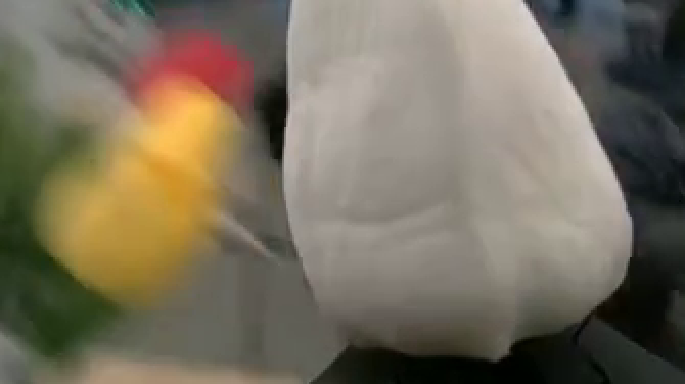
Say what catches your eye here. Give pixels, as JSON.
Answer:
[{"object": "white tulip-shaped artificial blossom", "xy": [442, 135]}]

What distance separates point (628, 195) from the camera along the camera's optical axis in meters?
1.01

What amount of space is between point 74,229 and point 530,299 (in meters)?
0.16

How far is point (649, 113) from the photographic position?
50.23 inches

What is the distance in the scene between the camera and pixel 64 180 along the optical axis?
0.657 feet

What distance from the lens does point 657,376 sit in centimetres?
6.0

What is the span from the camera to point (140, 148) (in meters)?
0.20

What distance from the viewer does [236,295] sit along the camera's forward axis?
90.86 inches

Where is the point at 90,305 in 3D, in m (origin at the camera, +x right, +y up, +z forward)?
(-0.074, -0.033, 0.205)

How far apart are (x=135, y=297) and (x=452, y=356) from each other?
0.15 metres

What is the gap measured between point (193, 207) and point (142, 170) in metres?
0.02

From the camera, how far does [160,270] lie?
198 mm

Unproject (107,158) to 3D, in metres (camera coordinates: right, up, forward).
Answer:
(-0.068, 0.010, 0.199)

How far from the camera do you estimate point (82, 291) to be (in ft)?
0.67
